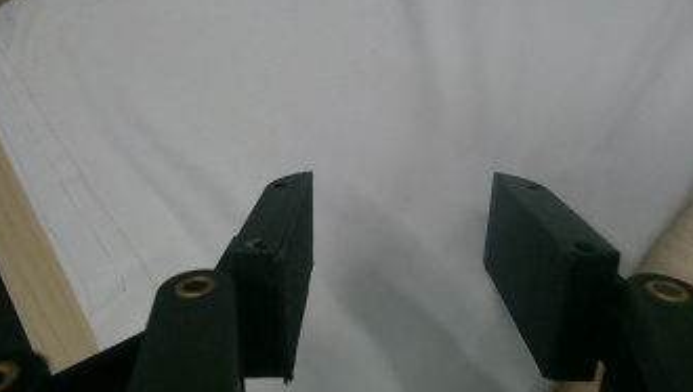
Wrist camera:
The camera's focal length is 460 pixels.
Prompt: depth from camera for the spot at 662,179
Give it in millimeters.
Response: The camera is 106 millimeters from the spot at 662,179.

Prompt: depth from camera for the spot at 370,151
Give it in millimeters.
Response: The camera is 139 millimeters from the spot at 370,151.

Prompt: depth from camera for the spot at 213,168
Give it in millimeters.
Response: The camera is 162 millimeters from the spot at 213,168.

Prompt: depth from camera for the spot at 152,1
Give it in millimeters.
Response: The camera is 222 millimeters from the spot at 152,1.

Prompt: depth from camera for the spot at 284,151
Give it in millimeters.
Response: The camera is 153 millimeters from the spot at 284,151.

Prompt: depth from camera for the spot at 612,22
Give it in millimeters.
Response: The camera is 125 millimeters from the spot at 612,22.

